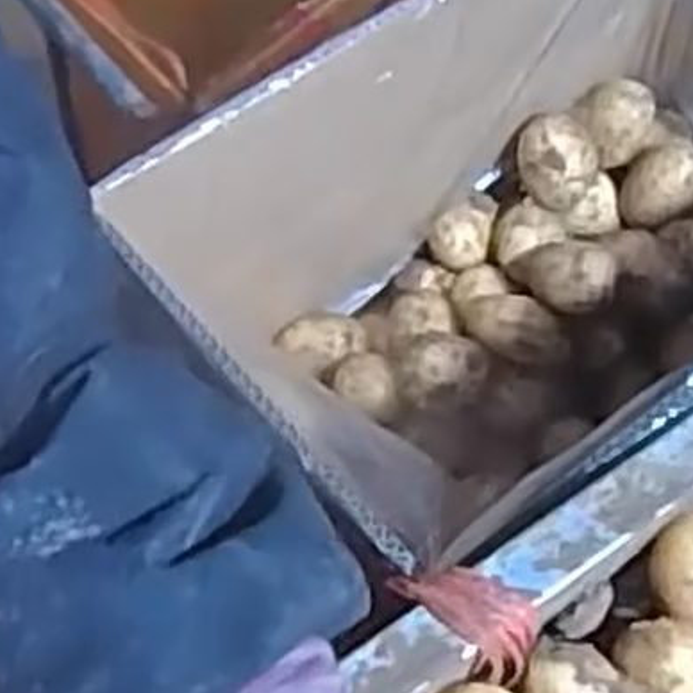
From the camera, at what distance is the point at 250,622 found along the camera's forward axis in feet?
1.062

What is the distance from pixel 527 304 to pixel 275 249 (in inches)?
6.05

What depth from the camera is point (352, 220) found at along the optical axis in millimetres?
777

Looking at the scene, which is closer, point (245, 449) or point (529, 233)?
point (245, 449)

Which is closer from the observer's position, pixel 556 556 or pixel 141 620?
pixel 141 620

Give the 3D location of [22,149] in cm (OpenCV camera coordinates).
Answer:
(-8.6, -5.3, 35.7)

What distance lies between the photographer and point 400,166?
77.2 cm

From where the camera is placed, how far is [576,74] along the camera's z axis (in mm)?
818

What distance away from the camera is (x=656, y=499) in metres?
0.514

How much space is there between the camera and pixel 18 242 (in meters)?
0.341

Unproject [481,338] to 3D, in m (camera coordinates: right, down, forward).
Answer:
(0.079, -0.005, 0.779)

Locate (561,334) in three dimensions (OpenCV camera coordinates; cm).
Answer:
(12.6, -0.7, 77.8)

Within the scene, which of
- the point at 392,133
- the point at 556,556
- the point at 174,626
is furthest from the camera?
the point at 392,133

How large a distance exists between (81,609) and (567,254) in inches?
19.55

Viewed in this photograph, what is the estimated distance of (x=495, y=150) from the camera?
829mm

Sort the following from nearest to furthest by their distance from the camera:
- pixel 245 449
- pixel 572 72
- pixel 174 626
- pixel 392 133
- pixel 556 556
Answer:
pixel 174 626 → pixel 245 449 → pixel 556 556 → pixel 392 133 → pixel 572 72

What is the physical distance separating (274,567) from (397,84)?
41.8 cm

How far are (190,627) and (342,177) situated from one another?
1.448 feet

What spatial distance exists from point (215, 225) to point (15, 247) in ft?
1.134

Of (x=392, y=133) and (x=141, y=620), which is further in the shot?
(x=392, y=133)

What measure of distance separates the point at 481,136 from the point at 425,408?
0.172m

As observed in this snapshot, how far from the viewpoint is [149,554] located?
12.67 inches

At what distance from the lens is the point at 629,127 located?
83.6 centimetres
